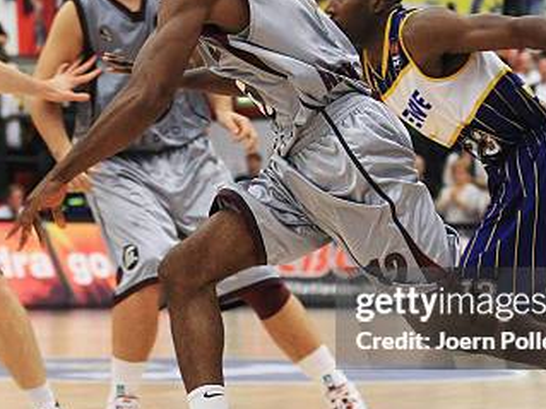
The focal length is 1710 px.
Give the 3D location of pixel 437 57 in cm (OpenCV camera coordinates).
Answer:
(54, -48, 560)

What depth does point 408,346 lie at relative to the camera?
10.4 m

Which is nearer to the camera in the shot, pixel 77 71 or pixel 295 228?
pixel 295 228

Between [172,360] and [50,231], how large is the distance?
19.3 ft

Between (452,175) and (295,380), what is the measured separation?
8.47 m

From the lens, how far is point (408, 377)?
34.4 feet

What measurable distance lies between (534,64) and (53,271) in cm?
601

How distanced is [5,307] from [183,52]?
6.39 feet

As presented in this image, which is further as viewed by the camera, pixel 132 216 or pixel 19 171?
pixel 19 171

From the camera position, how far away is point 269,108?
5.76m

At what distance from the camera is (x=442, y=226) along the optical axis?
228 inches

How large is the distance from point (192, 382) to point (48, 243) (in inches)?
479

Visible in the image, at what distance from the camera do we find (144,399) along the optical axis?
9053 mm

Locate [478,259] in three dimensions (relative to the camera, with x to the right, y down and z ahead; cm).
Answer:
(68, 18, 571)

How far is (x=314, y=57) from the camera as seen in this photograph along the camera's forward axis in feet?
18.3

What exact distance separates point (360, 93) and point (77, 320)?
10.1 m

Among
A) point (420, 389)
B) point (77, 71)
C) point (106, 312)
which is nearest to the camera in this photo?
point (77, 71)

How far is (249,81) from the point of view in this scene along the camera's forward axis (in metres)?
5.62

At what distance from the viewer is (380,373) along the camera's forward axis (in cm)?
1072

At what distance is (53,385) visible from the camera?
9738 millimetres

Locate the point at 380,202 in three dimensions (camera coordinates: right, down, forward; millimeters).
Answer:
(352, -6, 5589)

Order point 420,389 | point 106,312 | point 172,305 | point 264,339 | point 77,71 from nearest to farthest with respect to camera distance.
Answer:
point 172,305, point 77,71, point 420,389, point 264,339, point 106,312

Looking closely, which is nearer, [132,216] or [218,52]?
[218,52]
